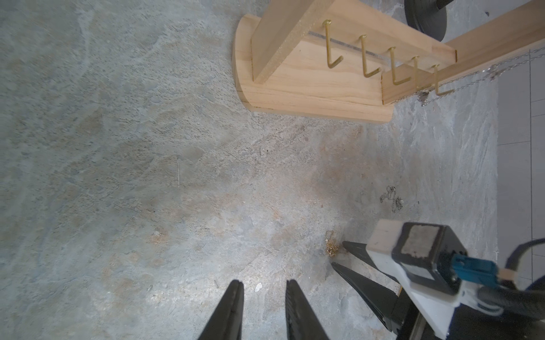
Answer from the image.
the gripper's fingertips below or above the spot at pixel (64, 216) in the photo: Below.
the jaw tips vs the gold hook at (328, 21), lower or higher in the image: Lower.
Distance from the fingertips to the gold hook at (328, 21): 16.9 cm.
